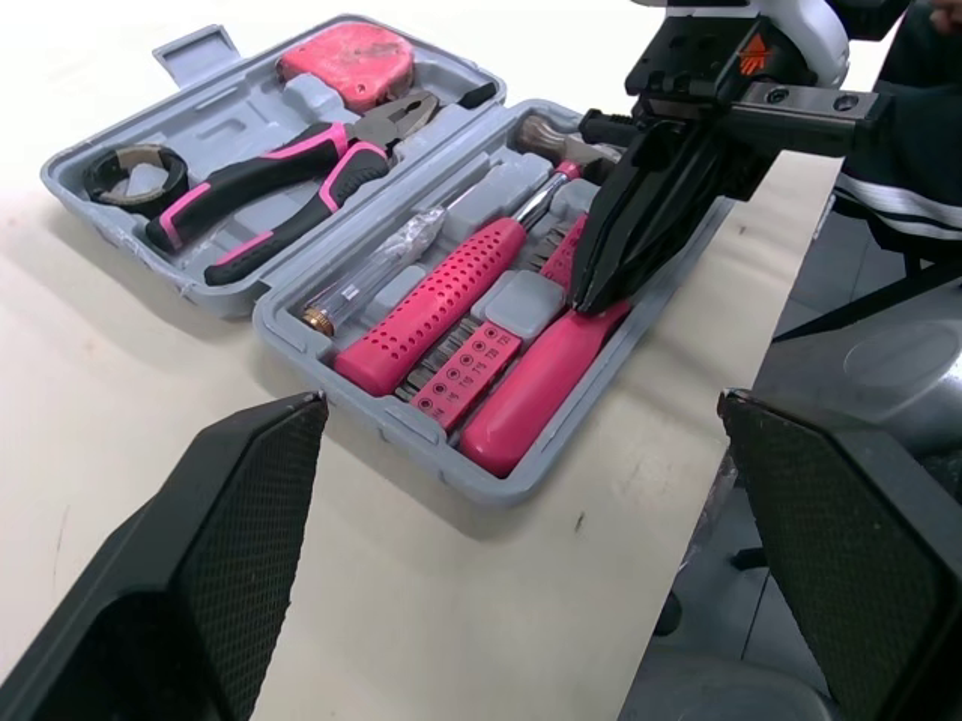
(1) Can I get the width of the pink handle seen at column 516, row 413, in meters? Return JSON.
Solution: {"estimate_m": 0.020}
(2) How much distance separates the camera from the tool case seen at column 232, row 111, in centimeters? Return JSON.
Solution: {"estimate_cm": 29.7}
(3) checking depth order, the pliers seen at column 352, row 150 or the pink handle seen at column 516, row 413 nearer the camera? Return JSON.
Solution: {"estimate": "pink handle"}
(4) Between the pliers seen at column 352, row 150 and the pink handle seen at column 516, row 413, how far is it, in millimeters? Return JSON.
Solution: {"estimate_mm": 152}
